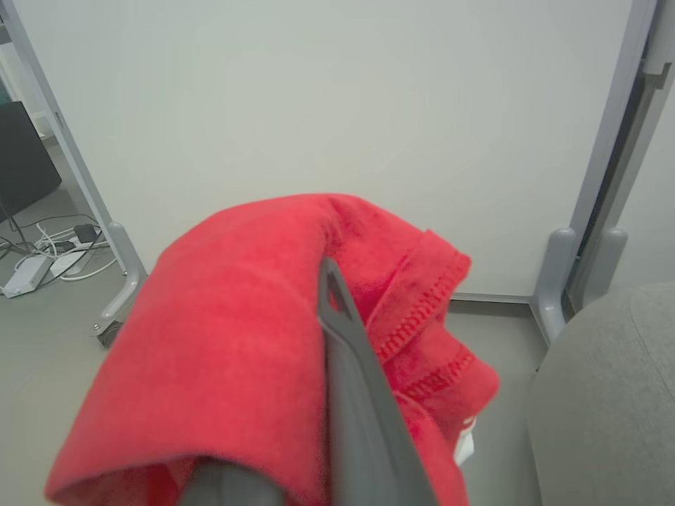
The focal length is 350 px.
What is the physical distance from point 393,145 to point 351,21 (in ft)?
0.641

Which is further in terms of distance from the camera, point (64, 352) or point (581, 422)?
point (64, 352)

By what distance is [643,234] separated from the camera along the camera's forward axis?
61.3cm

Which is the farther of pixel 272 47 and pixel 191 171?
pixel 191 171

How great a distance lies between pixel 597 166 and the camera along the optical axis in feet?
1.830

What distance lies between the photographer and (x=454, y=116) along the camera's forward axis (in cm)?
54.4

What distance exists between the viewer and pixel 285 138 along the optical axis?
0.608m

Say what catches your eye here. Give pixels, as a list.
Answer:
- red garment (245, 337)

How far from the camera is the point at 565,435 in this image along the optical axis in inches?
14.13

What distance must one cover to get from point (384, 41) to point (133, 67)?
439mm

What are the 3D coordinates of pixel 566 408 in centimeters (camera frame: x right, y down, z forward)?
(23.7, 16.2, 36.5)

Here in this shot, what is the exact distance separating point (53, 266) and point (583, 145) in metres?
1.460

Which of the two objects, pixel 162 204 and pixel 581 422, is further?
pixel 162 204

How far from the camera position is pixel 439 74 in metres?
0.513

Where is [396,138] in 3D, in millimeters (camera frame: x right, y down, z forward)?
(98, -192, 578)

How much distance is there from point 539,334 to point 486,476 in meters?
0.338

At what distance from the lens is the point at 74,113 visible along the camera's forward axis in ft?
2.117

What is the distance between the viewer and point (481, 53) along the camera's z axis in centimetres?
49.0
